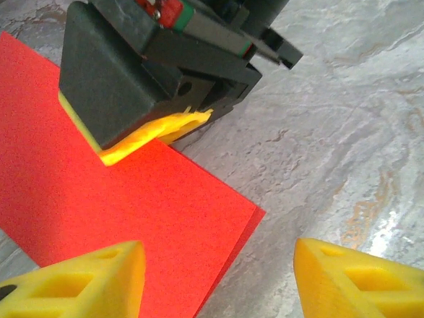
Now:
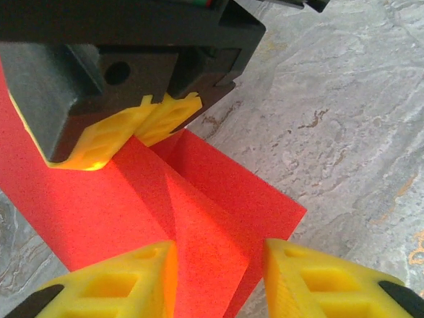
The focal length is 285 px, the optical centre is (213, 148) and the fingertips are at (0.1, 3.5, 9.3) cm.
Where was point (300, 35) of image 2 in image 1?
[268, 73]
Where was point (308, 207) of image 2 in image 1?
[272, 201]
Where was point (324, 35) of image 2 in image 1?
[286, 76]
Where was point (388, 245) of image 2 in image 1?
[328, 229]
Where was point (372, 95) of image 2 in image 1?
[318, 123]
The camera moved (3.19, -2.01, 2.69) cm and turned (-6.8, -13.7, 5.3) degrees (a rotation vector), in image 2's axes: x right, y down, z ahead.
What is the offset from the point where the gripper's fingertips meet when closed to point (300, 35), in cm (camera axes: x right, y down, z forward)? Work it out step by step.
In image 1: (268, 73)
Lens distortion: small
With the camera's turn undone = (268, 73) rotated by (6.8, 13.7, -5.3) degrees = (338, 19)
Shift in x = 338 - 300 = 38 px
Pixels from centre = 338 - 213 = 125 px
Depth = (focal length * move right - pixels from centre * move ahead) / shift = (285 * 3.19 - 125 * 2.69) / 38 = (909.15 - 336.25) / 38 = 572.9 / 38 = 15.1 cm
Right of the camera = (x - centre x) * depth / focal length = (300 - 213) * 15.1 / 285 = 4.6 cm
Down from the camera = (y - centre y) * depth / focal length = (35 - 148) * 15.1 / 285 = -6.0 cm
From the fingertips = (right, down, depth) - fingertips = (4.6, -6.0, 15.1) - (0.1, 3.5, 9.3) = (4.5, -9.5, 5.8) cm
Would closing now pinch that exact spot? no
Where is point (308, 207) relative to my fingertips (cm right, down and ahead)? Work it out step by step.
In image 1: (272, 201)
Lens distortion: small
With the camera's turn undone = (272, 201) rotated by (6.8, 13.7, -5.3) degrees = (350, 160)
Shift in y = 160 - 207 = -47 px
Pixels from centre = 160 - 148 = 12 px
Depth = (focal length * move down - pixels from centre * move ahead) / shift = (285 * (-2.01) - 12 * 2.69) / (-47) = (-572.85 - 32.28) / (-47) = -605.13 / (-47) = 12.9 cm
Right of the camera = (x - centre x) * depth / focal length = (308 - 213) * 12.9 / 285 = 4.3 cm
Down from the camera = (y - centre y) * depth / focal length = (207 - 148) * 12.9 / 285 = 2.7 cm
From the fingertips = (right, down, depth) - fingertips = (4.3, 2.7, 12.9) - (0.1, 3.5, 9.3) = (4.2, -0.8, 3.6) cm
Would closing now pinch that exact spot? no
